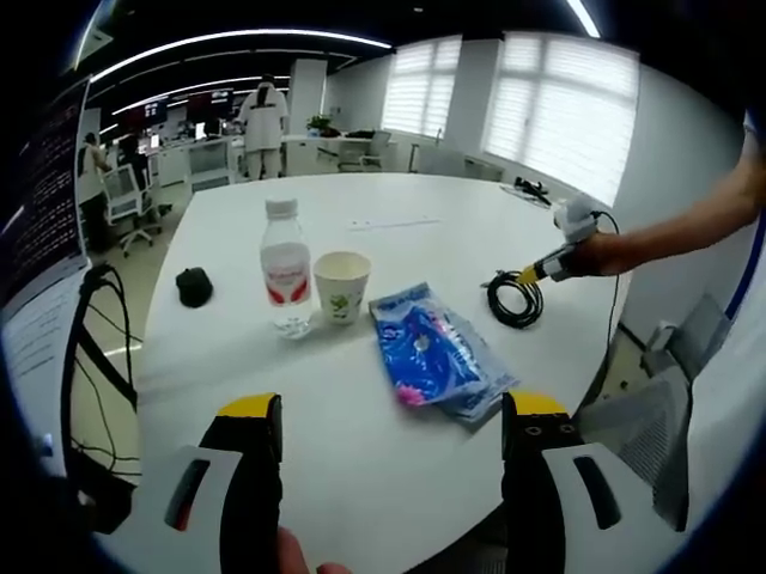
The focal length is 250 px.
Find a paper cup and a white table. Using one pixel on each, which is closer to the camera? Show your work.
Paper cup: pixel (342, 287), depth ≈ 29.8 cm
White table: pixel (359, 431), depth ≈ 22.7 cm
Depths: 22.7 < 29.8
Answer: white table
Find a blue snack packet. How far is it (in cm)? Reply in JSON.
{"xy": [431, 354], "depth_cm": 28.7}
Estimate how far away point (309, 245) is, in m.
0.508
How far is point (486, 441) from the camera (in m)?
0.227
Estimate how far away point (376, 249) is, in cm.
53.2
